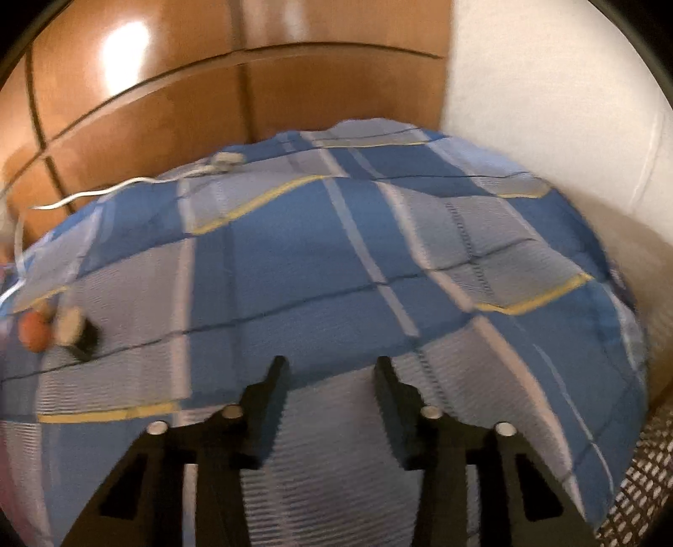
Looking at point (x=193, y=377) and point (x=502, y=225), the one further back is point (x=502, y=225).
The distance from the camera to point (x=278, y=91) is 30.3 cm.
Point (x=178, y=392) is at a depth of 11.3 cm.
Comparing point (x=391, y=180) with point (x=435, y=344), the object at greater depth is point (x=391, y=180).
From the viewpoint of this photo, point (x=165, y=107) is 25.0 cm away.
